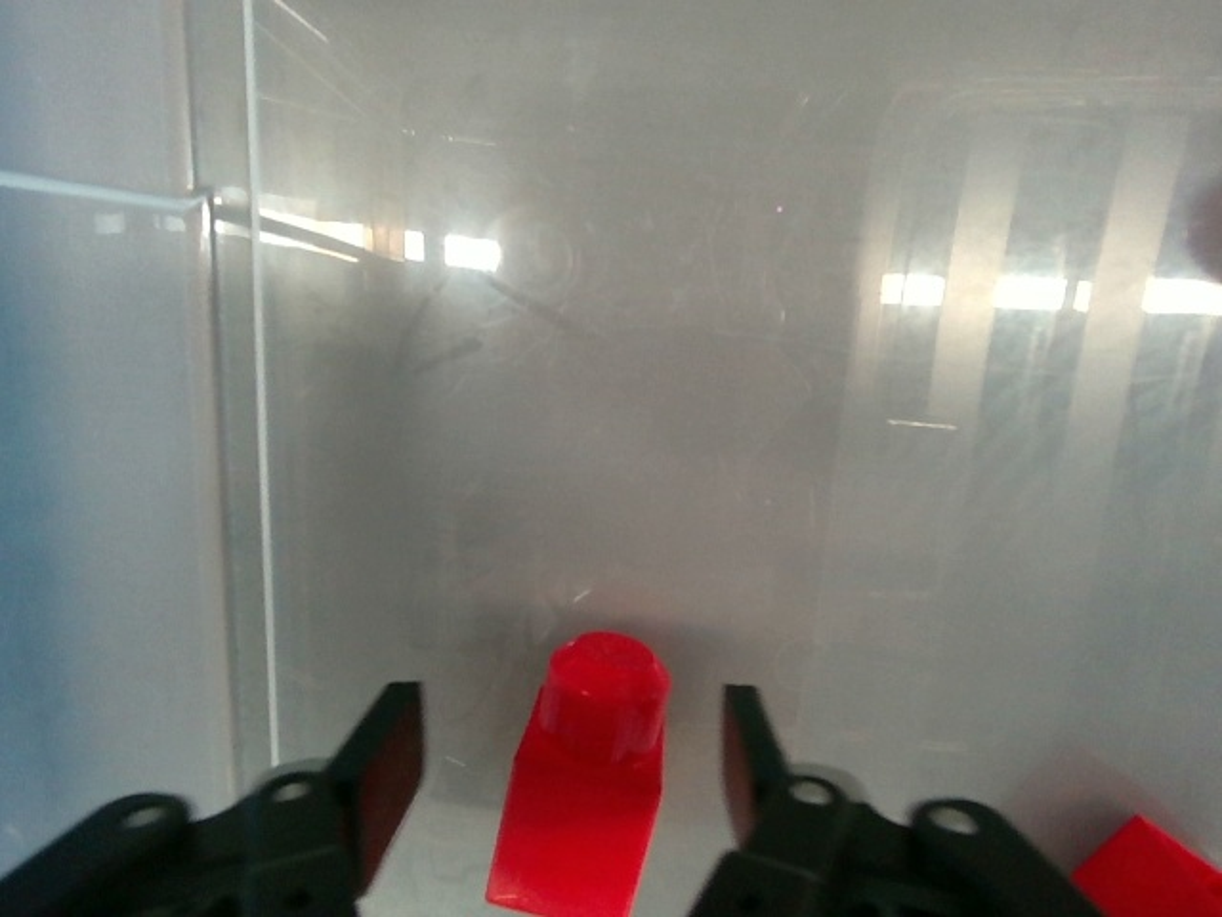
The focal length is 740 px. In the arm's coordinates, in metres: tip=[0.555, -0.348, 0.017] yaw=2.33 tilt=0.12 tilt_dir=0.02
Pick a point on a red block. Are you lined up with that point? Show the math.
Red block: at (1142, 874)
Where the gripper would land: (570, 746)
Offset right in the image ~ 0.129 m
Offset up in the image ~ -0.033 m
Image right, in the arm's axes = (cos(yaw), sin(yaw)) = (cos(2.33), sin(2.33)) = (-0.688, 0.725)
Image up, in the arm's axes = (-sin(yaw), cos(yaw)) = (-0.725, -0.688)
Move = offset right * image right + offset up * image up = 0.129 * (-0.688, 0.725) + (-0.033) * (-0.725, -0.688) = (-0.065, 0.116) m
Target = tip + move = (0.555, -0.348) + (-0.065, 0.116) = (0.490, -0.232) m
Length of the move = sqrt((-0.065)**2 + 0.116**2) = 0.133 m
Lined up (within 0.02 m)? 0.133 >= 0.02, so no
